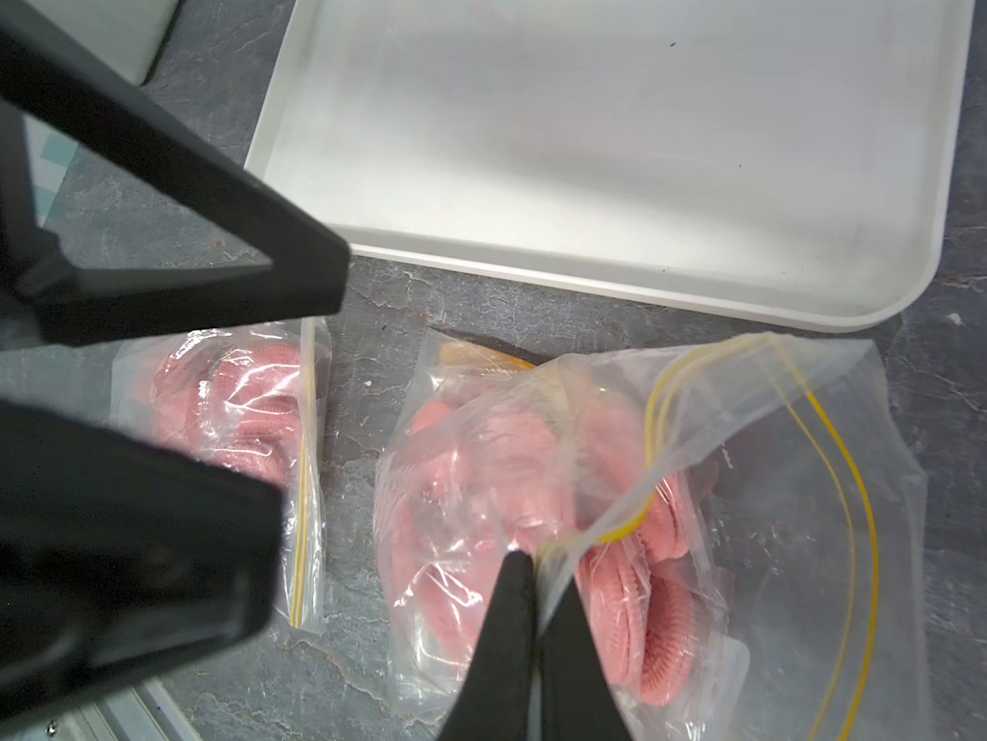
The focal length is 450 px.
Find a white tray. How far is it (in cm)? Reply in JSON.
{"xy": [592, 273], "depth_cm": 22.8}
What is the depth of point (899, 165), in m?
0.184
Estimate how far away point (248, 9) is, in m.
0.414
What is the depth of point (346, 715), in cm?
23.7
